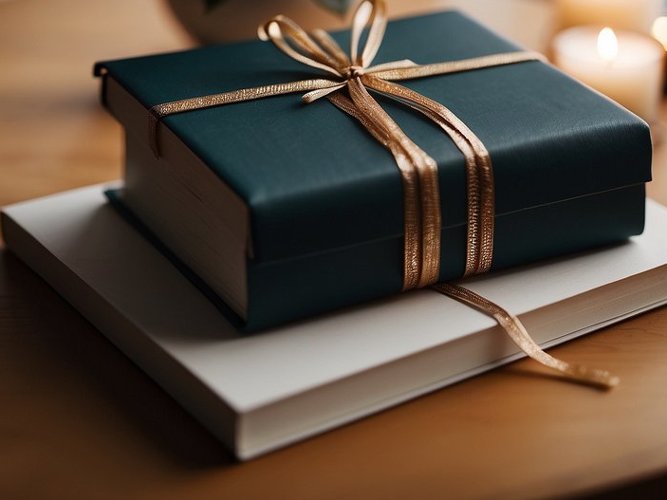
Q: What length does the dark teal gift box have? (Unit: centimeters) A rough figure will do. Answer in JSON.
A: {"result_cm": 23}
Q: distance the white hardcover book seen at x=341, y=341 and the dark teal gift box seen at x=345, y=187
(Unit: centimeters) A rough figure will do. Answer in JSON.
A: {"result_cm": 6}
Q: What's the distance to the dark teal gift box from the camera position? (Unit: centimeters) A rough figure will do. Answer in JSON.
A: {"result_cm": 72}
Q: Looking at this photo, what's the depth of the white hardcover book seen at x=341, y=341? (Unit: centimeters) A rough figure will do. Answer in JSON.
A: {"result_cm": 72}
